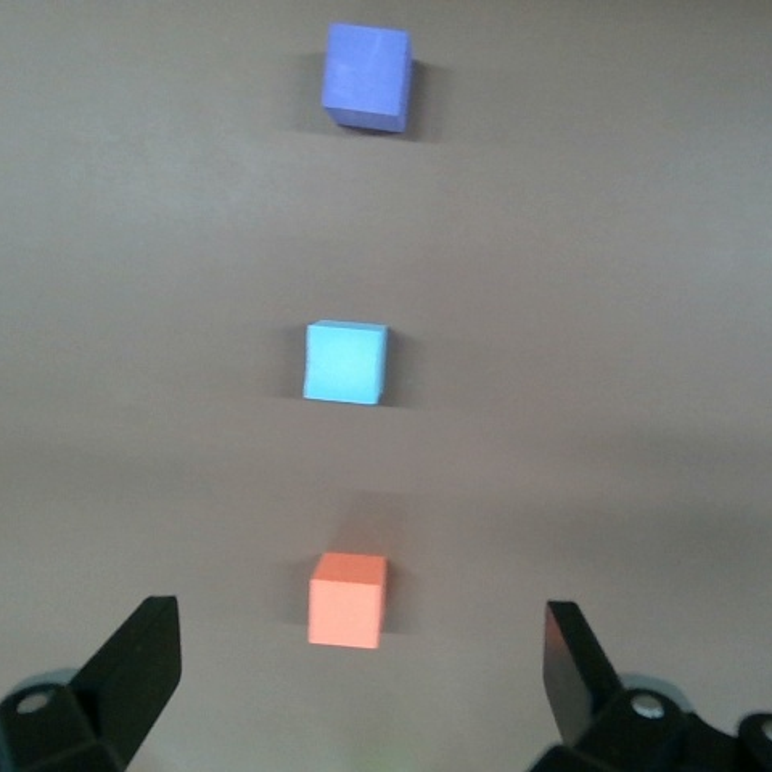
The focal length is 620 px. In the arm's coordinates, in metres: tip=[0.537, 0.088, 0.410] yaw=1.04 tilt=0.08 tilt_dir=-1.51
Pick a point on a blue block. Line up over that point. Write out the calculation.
Blue block: at (367, 76)
Where the gripper would land: (422, 381)
Error right in the picture ≈ -0.037 m
Error up in the picture ≈ 0.245 m
Picture right, in the arm's axes = (cos(yaw), sin(yaw)) = (cos(1.04), sin(1.04)) = (0.506, 0.862)
Picture up, in the arm's axes = (-sin(yaw), cos(yaw)) = (-0.862, 0.506)
Move = error right · picture right + error up · picture up = -0.037 · (0.506, 0.862) + 0.245 · (-0.862, 0.506) = (-0.230, 0.092) m
Target = tip + move = (0.537, 0.088) + (-0.230, 0.092) = (0.307, 0.180) m
Length of the move = √((-0.230)² + 0.092²) = 0.248 m
Lined up to begin with (within 0.02 m)? 0.248 ≥ 0.02, so no
